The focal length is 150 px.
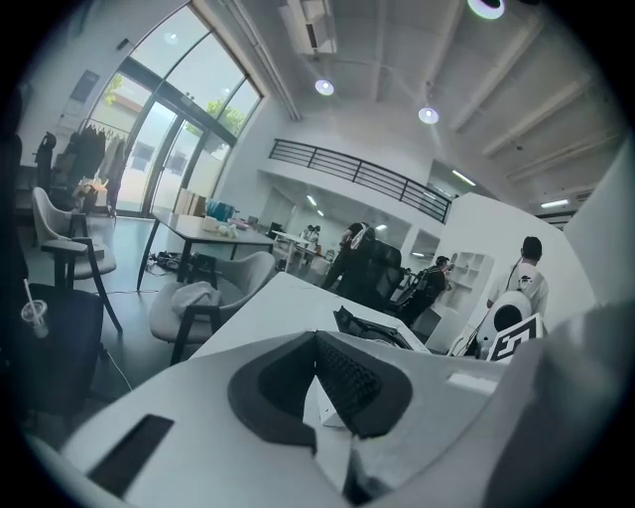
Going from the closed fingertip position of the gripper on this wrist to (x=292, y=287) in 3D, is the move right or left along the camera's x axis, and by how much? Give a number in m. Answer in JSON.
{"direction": "left", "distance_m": 0.103}

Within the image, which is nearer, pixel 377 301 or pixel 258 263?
pixel 258 263

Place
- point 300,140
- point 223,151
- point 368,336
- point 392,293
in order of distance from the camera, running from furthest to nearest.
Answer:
point 300,140
point 223,151
point 392,293
point 368,336

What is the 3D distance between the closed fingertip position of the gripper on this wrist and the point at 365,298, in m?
1.24

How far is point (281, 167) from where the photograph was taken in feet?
14.38

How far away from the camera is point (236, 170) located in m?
3.70

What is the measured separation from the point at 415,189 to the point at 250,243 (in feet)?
15.42

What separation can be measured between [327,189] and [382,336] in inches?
173.69

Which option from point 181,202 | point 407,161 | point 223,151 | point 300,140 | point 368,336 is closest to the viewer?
point 368,336

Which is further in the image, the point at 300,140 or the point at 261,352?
the point at 300,140

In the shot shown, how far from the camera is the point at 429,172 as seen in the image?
363.0 cm

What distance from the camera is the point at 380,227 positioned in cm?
528.8

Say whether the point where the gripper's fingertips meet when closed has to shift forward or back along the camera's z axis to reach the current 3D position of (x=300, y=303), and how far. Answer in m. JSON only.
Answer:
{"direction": "forward", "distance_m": 0.391}

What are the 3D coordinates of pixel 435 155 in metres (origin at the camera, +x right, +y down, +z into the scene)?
(3.810, -3.238, 3.510)

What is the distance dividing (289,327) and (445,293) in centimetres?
337.7

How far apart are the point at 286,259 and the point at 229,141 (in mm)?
3651

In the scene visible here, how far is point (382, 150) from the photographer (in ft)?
12.57

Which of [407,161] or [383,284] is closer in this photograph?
[383,284]

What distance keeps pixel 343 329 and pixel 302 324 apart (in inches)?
5.30

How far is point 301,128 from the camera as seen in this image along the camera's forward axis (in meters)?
4.25

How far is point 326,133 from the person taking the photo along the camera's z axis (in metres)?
4.10

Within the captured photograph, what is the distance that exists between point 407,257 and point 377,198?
1865mm

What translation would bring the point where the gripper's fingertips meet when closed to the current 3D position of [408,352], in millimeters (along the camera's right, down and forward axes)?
(46, 3, -39)

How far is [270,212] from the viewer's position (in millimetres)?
6195

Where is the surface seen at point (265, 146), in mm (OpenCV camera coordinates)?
(-1651, -3620, 4159)

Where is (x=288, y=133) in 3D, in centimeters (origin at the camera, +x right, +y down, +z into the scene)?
(-96.1, -430.5, 435.4)

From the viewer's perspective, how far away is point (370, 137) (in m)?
3.85
